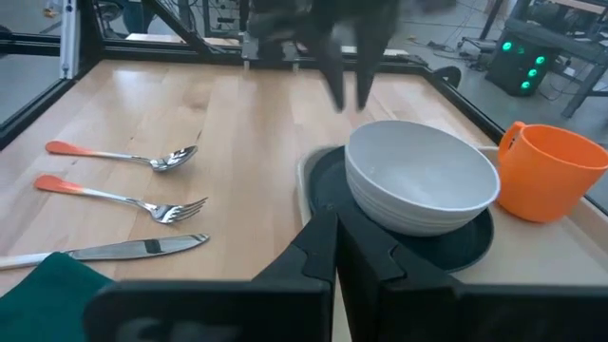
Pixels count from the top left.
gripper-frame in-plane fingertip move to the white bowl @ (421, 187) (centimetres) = 12.9 to the right and 9.0 down
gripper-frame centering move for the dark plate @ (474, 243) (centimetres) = 15.7 to the right and 11.6 down
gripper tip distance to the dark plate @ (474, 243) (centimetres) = 25.1
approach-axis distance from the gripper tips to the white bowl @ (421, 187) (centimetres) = 23.7
